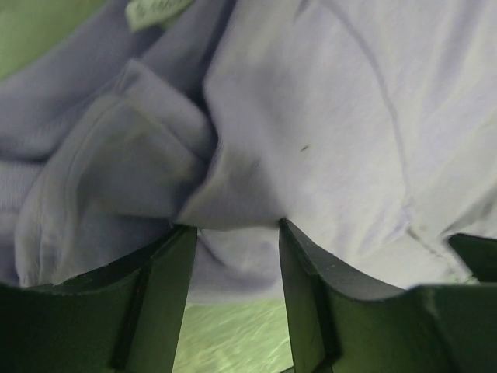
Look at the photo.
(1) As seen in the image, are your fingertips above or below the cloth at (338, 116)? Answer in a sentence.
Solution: The fingertips appear below the cloth at (338, 116) in the image.
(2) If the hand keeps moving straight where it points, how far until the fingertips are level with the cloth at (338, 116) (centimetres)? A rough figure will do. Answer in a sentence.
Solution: Along the tool axis, the cloth at (338, 116) sits beyond the tool tip by 4 centimetres.
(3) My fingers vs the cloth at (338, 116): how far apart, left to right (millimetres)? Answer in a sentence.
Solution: Centering the tool tip on the cloth at (338, 116) calls for a sideways translation of 51 millimetres right.
